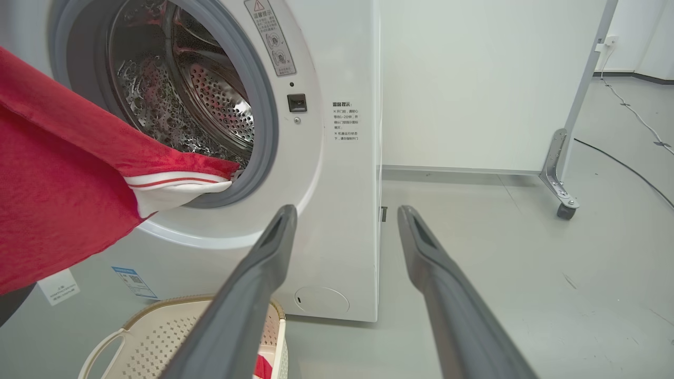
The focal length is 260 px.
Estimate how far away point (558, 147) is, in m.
0.778
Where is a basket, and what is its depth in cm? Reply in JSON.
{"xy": [153, 333], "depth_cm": 45.4}
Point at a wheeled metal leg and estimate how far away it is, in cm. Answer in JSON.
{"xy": [567, 208], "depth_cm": 72.1}
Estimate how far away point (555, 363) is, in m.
0.436
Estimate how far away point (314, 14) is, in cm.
24.6
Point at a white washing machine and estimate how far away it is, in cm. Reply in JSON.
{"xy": [263, 80], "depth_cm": 29.6}
